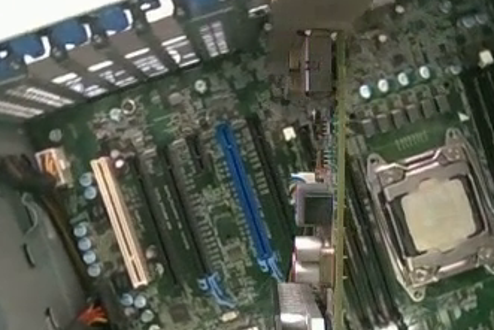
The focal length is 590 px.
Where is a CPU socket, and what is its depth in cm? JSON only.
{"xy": [442, 227], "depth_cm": 38.6}
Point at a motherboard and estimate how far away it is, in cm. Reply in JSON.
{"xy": [179, 169], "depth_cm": 38.7}
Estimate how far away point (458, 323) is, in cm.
39.6
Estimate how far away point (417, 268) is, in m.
0.390
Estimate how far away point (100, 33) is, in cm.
27.4
